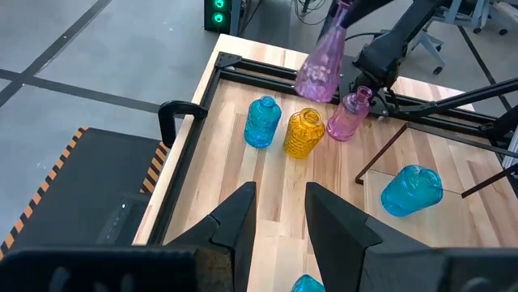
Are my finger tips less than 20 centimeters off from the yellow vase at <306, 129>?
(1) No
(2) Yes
(1)
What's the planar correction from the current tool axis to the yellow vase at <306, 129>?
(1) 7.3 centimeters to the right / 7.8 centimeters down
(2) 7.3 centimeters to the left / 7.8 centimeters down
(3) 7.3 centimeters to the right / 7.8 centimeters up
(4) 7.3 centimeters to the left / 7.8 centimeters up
(1)
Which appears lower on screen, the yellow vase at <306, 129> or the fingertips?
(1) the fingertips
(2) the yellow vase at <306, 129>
(1)
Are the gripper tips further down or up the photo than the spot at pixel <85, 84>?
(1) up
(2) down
(2)
